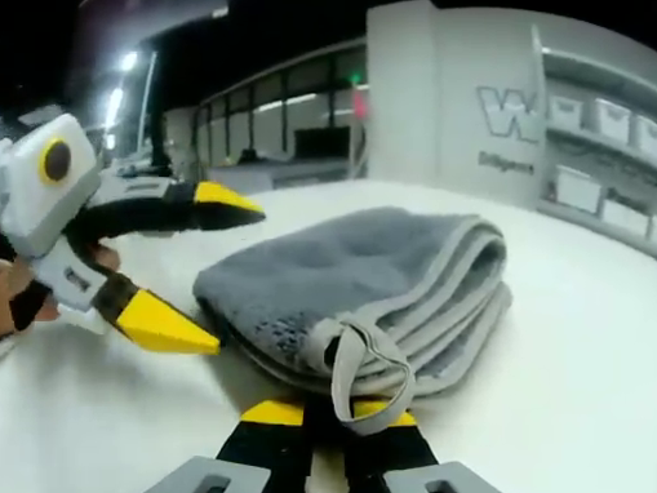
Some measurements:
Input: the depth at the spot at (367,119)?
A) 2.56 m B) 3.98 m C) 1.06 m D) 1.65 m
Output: A
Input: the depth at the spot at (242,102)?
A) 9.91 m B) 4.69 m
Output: B
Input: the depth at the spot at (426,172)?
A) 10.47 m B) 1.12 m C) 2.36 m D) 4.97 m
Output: C
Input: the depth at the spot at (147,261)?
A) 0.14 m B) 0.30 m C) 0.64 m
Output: B
